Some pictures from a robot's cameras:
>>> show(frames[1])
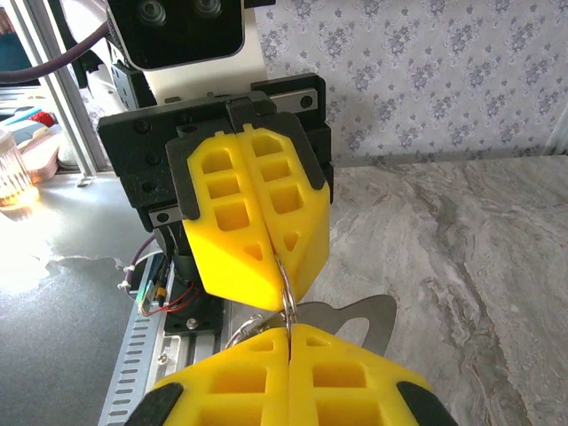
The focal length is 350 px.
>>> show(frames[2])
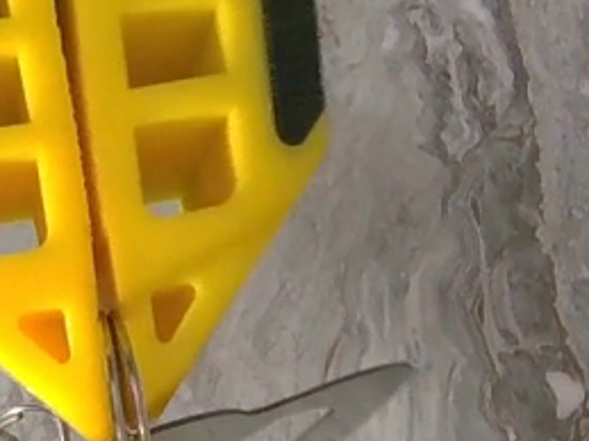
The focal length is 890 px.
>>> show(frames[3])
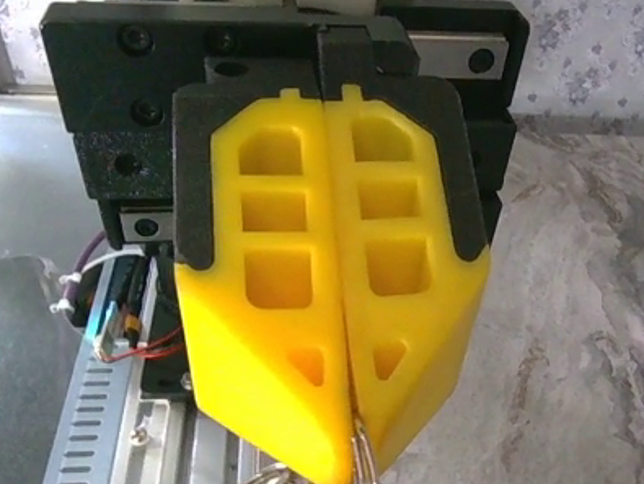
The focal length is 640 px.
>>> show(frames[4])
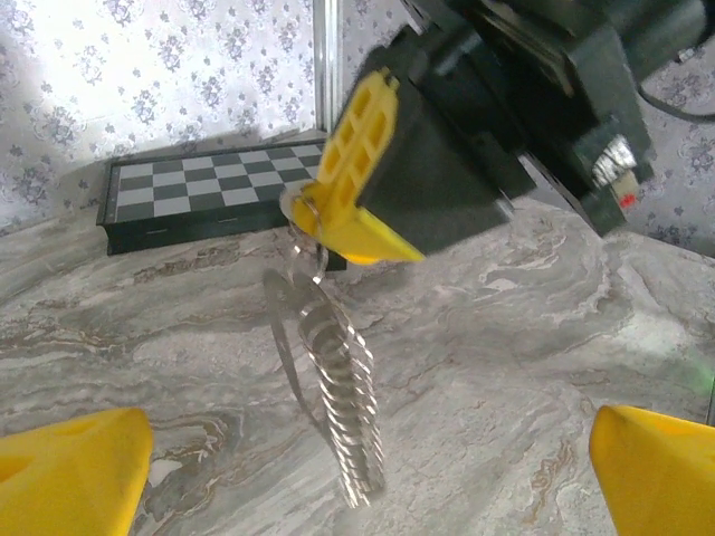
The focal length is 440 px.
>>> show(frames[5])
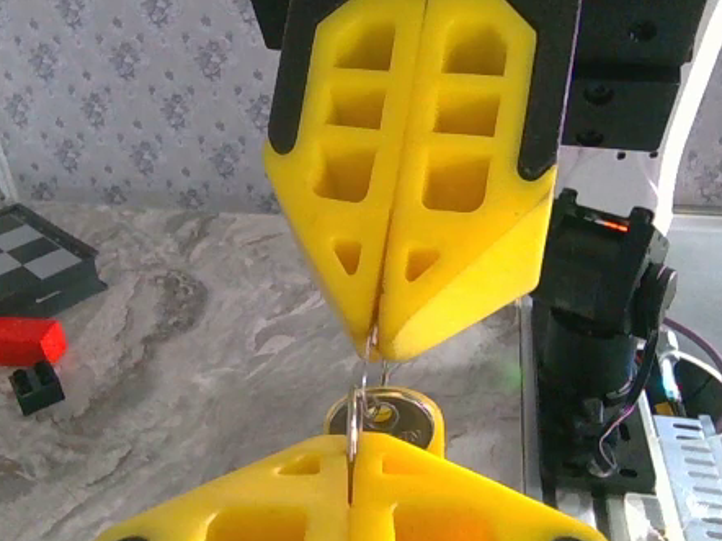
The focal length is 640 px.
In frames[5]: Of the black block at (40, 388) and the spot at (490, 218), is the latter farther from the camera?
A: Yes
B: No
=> B
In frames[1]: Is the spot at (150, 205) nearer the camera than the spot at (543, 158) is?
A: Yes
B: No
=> A
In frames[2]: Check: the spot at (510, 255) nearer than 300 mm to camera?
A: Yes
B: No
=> B
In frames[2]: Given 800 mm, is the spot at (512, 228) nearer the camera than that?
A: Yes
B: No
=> A
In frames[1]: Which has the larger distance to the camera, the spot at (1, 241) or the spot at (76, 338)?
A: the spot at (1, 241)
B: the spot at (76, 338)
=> A
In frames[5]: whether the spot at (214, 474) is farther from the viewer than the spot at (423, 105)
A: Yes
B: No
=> A
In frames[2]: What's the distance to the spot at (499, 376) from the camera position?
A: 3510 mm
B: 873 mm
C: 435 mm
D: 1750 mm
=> C
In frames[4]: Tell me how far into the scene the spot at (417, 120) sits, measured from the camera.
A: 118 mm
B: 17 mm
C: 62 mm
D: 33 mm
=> A
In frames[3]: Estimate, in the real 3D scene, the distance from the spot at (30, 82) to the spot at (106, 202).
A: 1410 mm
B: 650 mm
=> B
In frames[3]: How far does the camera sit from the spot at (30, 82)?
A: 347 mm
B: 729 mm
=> B
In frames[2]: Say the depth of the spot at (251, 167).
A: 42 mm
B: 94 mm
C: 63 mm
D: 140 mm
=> B
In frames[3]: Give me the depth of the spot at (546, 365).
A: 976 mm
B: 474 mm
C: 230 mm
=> B
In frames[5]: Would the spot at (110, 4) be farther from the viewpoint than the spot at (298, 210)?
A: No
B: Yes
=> B
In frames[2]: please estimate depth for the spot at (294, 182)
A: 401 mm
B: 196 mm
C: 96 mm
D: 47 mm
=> C
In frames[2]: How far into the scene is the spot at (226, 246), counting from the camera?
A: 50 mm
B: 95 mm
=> B
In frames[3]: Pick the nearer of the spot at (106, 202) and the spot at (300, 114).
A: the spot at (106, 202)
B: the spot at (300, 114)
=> B
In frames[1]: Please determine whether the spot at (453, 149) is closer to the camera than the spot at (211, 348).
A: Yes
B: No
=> B
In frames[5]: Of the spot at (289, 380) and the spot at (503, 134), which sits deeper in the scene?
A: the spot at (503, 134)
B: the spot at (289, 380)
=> B
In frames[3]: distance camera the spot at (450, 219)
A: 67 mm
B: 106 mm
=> B
